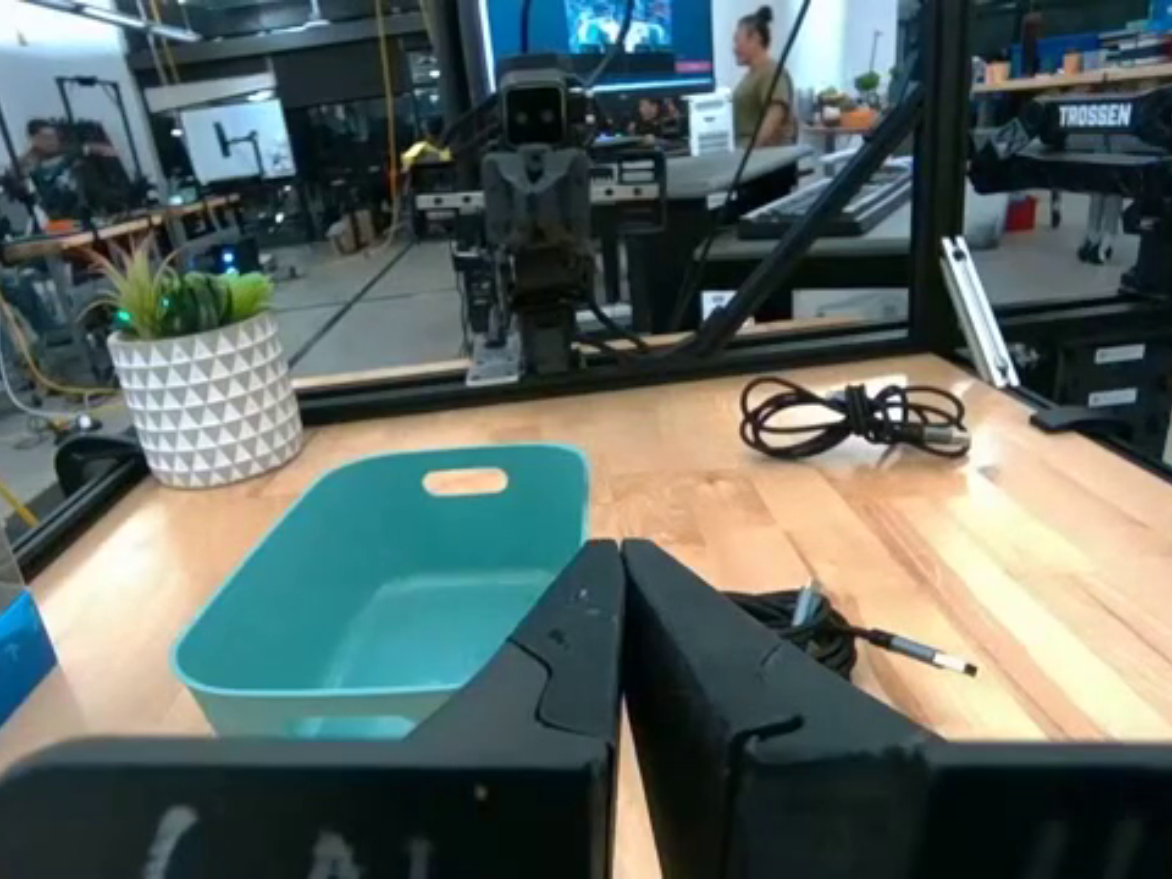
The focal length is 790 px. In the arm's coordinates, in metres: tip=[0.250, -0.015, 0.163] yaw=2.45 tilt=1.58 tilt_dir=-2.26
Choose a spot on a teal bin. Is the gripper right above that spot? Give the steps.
Teal bin: at (394, 594)
Where the gripper would land: below the image
Error right in the image ~ -0.118 m
Error up in the image ~ 0.302 m
Image right, in the arm's axes = (cos(yaw), sin(yaw)) = (cos(2.45), sin(2.45)) = (-0.770, 0.638)
Image up, in the arm's axes = (-sin(yaw), cos(yaw)) = (-0.638, -0.770)
Move = error right * image right + error up * image up = -0.118 * (-0.770, 0.638) + 0.302 * (-0.638, -0.770) = (-0.102, -0.308) m
New position = tip + move = (0.250, -0.015) + (-0.102, -0.308) = (0.148, -0.323) m
Distance to move = sqrt((-0.102)**2 + (-0.308)**2) = 0.324 m
Lined up (within 0.02 m)? 0.324 >= 0.02, so no
